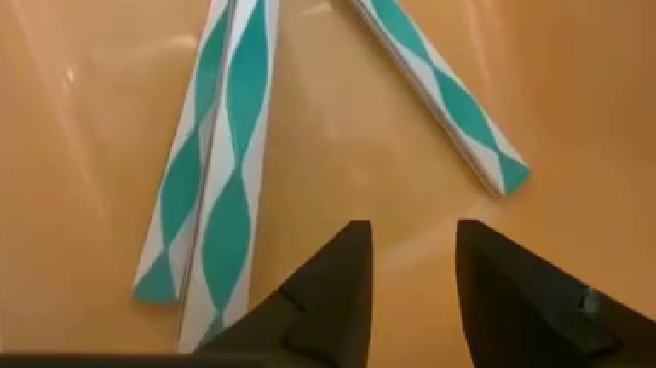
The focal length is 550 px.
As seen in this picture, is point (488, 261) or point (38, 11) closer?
point (488, 261)

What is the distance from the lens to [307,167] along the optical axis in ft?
0.443

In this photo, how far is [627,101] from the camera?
0.410 feet

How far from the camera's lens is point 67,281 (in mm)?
107

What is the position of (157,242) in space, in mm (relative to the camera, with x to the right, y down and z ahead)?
(-38, 13, 127)

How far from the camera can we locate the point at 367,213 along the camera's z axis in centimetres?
14.0

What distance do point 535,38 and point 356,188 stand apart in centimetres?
6.1

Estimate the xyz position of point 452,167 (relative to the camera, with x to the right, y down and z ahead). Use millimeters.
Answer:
(33, -4, 145)

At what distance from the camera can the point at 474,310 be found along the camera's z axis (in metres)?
0.093

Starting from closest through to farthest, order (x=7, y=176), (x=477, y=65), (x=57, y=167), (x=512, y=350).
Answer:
(x=512, y=350) < (x=7, y=176) < (x=57, y=167) < (x=477, y=65)

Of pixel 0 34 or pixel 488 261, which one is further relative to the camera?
pixel 0 34

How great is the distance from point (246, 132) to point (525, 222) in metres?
0.077

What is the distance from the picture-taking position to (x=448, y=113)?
14.0 centimetres

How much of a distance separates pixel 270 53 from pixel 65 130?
0.163 ft

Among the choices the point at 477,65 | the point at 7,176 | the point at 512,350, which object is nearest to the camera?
the point at 512,350

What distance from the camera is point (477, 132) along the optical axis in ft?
0.465

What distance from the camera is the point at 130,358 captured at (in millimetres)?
37

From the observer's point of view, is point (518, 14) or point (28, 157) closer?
point (28, 157)

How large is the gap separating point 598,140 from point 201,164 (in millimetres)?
96

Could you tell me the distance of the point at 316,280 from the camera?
7.8cm

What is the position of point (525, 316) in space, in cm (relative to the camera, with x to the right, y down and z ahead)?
(2.6, 1.7, 7.2)

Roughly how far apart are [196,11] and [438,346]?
0.096 metres

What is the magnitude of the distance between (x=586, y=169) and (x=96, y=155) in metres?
0.118
